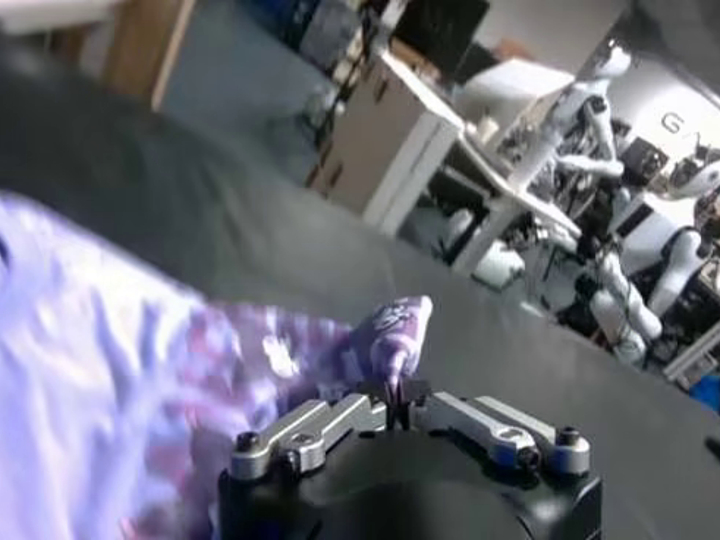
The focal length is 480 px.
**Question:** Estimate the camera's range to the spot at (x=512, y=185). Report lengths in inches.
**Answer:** 56.2 in

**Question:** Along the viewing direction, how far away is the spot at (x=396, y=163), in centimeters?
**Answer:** 119.9 cm

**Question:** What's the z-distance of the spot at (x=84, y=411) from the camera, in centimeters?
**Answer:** 23.3 cm

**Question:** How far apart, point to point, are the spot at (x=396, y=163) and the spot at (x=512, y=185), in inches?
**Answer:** 17.0 in

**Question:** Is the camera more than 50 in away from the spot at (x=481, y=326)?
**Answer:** nope

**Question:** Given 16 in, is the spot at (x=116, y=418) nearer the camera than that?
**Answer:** yep

